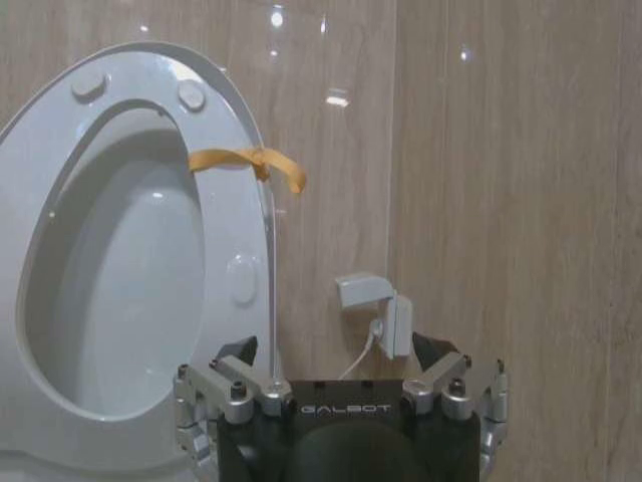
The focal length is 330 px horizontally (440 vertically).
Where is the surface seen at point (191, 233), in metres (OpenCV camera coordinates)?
(-0.193, -0.011, 0.472)

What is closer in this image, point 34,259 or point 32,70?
point 34,259

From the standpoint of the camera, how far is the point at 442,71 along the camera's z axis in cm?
67.9

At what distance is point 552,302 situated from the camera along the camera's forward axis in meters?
0.406

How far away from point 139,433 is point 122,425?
0.79 inches

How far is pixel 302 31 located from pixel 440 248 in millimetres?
517

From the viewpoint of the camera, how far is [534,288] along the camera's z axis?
435mm

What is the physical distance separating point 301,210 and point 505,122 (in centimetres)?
45.1

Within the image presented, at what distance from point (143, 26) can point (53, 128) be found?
344mm

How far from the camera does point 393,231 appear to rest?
0.796 meters

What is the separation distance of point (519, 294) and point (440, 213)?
231 millimetres

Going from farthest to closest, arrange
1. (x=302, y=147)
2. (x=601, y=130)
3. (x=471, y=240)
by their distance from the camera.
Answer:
(x=302, y=147) > (x=471, y=240) > (x=601, y=130)

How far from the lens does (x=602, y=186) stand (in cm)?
34.4

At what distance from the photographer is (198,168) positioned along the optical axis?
41.3cm

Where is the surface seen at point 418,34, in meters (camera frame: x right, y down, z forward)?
(0.221, -0.364, 0.757)

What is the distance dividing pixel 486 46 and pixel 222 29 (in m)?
0.570

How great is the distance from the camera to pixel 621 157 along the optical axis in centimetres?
32.5

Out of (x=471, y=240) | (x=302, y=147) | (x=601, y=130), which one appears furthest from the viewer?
(x=302, y=147)

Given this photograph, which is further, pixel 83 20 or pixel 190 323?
pixel 83 20

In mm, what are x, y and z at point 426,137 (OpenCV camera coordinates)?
(230, -178, 726)

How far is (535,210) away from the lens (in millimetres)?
434

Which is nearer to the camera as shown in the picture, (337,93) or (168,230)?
(168,230)

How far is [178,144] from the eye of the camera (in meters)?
0.466
